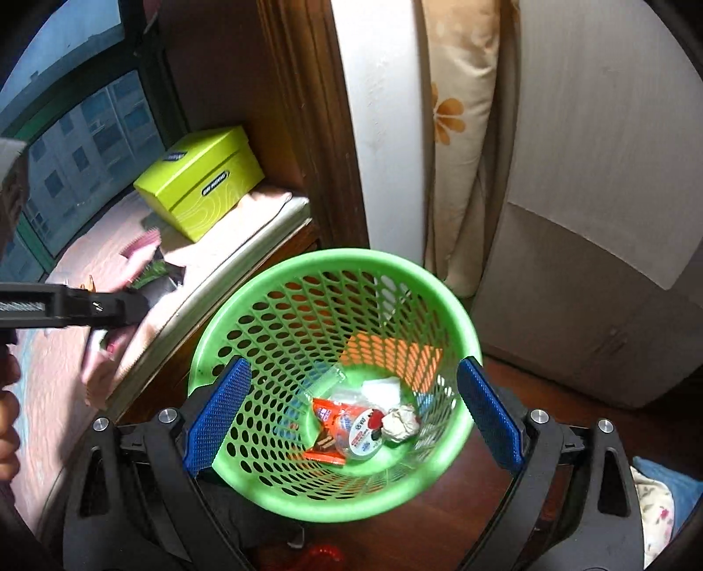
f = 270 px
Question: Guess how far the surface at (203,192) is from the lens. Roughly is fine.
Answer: Close to 0.28 m.

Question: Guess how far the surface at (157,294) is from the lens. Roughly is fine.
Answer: Close to 0.13 m.

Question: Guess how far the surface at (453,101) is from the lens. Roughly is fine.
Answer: Close to 0.38 m.

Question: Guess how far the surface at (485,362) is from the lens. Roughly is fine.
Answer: Close to 0.72 m.

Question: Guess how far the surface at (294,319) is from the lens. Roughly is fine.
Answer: Close to 0.35 m.

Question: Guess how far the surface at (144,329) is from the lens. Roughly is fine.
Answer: Close to 0.22 m.

